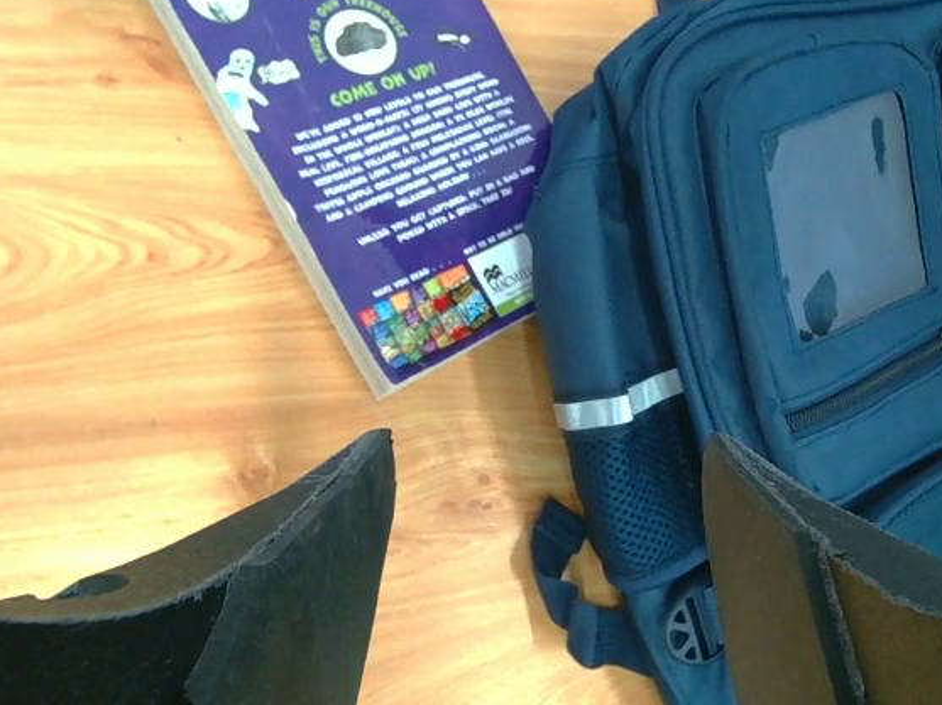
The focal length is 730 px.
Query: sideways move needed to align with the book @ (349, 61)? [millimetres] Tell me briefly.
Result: For the book @ (349, 61): 85 millimetres left.
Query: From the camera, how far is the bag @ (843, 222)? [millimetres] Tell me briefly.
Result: The camera is 279 millimetres from the bag @ (843, 222).
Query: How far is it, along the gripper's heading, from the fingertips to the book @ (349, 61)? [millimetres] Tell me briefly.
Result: About 206 millimetres along the axis.
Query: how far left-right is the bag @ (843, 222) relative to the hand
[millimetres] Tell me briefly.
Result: 112 millimetres right, roughly.
